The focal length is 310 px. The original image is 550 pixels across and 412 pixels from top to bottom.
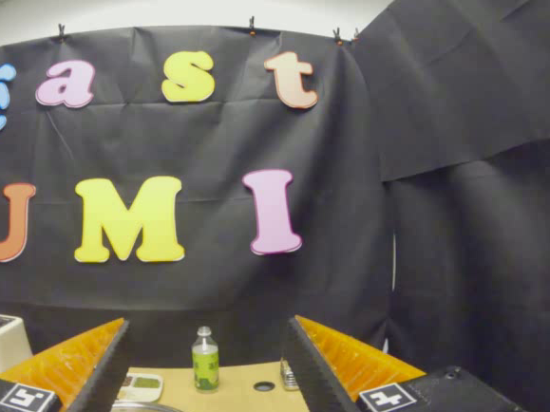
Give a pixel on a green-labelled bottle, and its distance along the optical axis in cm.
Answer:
[205,359], 59.9 cm

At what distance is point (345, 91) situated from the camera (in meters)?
1.138

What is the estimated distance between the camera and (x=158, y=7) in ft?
3.979

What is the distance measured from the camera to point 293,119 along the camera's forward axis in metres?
1.076

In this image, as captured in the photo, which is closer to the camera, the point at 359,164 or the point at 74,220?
the point at 74,220

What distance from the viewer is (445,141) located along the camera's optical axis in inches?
30.94

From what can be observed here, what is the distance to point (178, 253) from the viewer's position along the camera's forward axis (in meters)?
0.904

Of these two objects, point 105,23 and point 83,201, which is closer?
point 83,201

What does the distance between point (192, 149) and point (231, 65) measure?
0.434m

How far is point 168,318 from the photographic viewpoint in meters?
0.849

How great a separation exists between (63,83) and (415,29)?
1.276 m

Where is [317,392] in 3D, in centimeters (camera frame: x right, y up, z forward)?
(2.1, -8.1, 9.8)

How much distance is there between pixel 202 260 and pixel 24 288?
0.608m

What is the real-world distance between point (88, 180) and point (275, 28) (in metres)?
1.182

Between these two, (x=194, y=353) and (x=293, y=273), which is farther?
(x=293, y=273)

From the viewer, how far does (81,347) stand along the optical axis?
0.315 feet

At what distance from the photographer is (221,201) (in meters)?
0.962

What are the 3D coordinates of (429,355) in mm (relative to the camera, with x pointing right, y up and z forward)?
(533, -526, 781)
